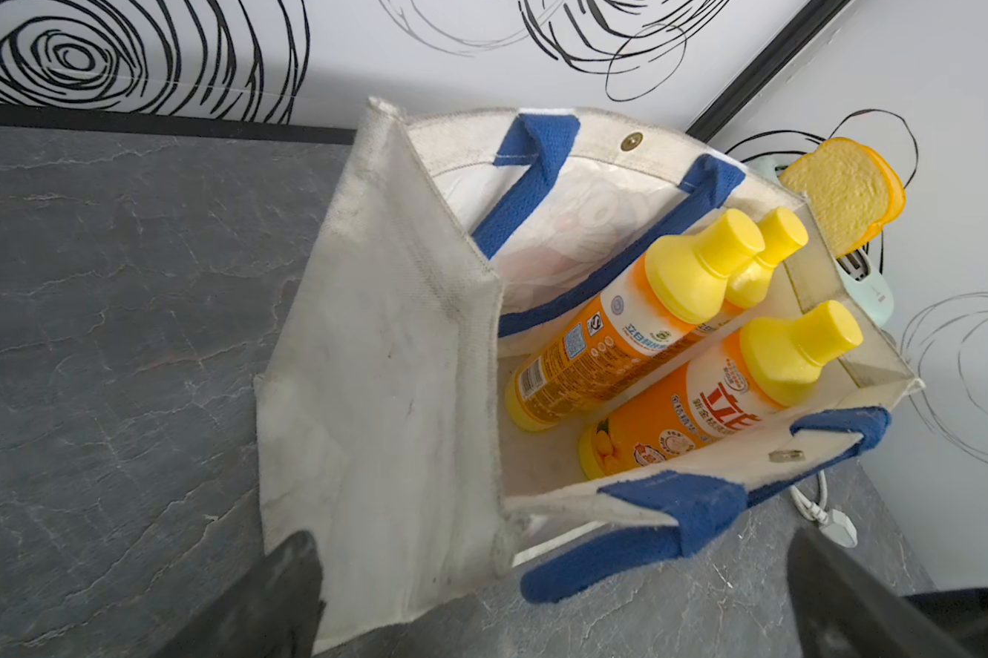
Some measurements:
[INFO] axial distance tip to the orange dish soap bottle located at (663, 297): 18.5 centimeters.
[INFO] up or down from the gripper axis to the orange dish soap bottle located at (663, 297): Down.
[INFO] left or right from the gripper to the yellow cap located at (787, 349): Right.
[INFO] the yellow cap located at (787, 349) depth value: 29.1 centimeters.
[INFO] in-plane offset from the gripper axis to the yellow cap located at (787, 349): Right 13.8 centimeters, then down 8.5 centimeters.
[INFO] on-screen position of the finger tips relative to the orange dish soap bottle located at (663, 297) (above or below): Below.
